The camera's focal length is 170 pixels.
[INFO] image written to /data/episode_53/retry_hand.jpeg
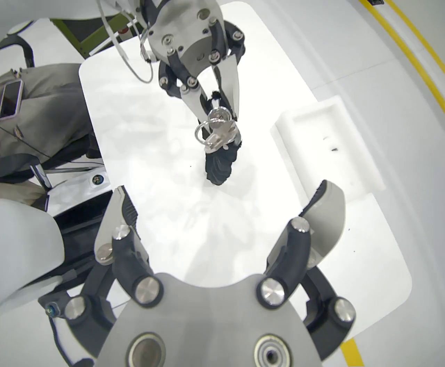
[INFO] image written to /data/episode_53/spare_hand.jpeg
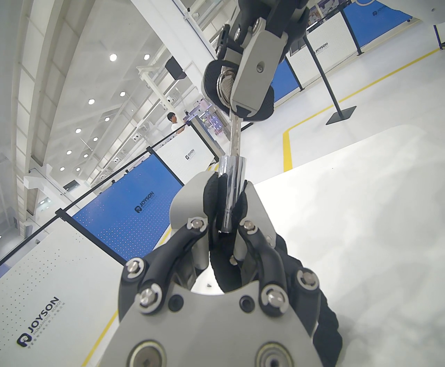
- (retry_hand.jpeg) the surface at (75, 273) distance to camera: 0.620 metres
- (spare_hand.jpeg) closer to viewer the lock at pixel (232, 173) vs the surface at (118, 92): the lock at pixel (232, 173)
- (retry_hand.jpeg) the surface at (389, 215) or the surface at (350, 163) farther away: the surface at (389, 215)
